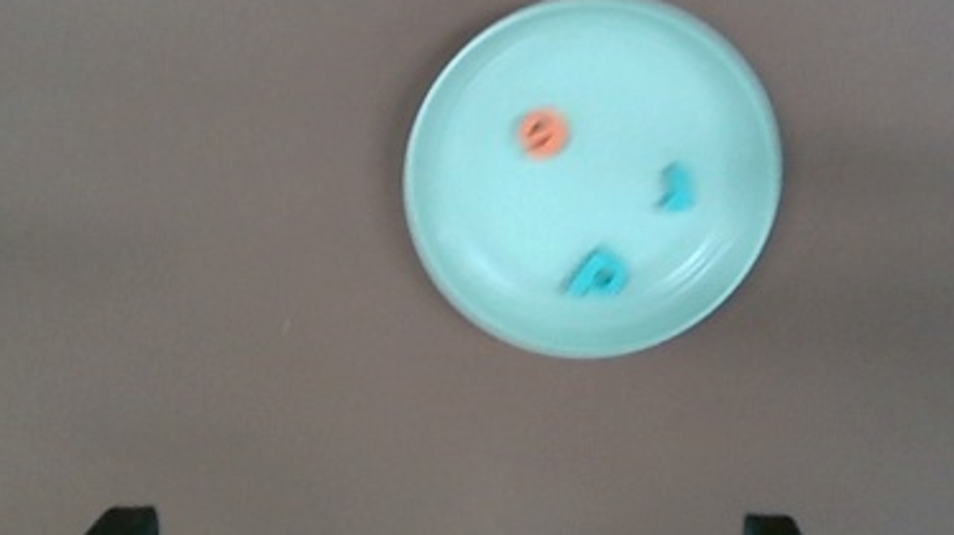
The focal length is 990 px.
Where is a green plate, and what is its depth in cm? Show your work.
Pixel: (597, 147)
Edges: (459, 309), (727, 41)
Span in the image = sqrt((727 - 459)**2 + (309 - 41)**2) = 379 px
Actual span ~ 20.2 cm
Depth = focal length * actual span / span in the image = 990 * 20.2 / 379 = 52.8 cm
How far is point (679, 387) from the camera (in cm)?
58.6
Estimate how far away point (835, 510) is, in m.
0.61
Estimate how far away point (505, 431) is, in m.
0.59
